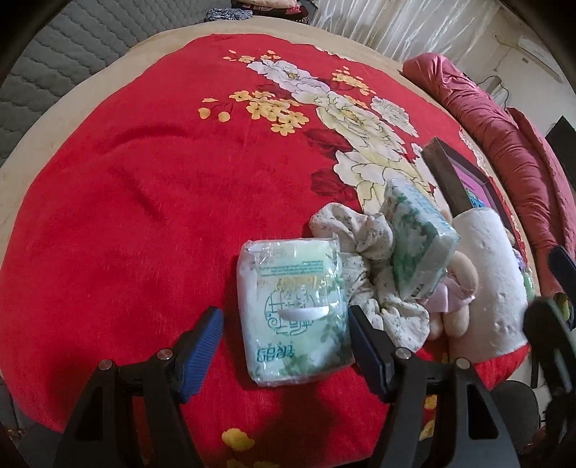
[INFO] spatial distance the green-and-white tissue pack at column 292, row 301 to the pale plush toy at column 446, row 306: 11.8 cm
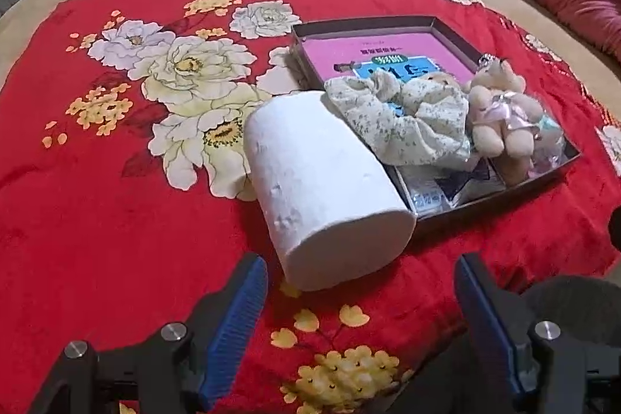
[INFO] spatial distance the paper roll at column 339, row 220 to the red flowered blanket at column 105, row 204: 22.2 cm
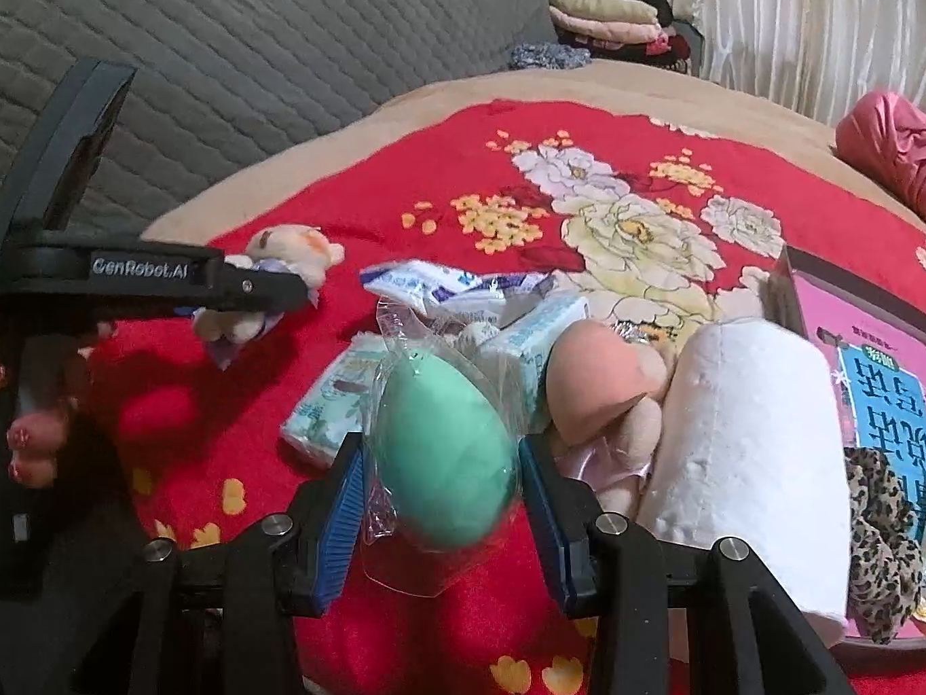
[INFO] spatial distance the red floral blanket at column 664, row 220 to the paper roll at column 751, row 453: 32.0 cm
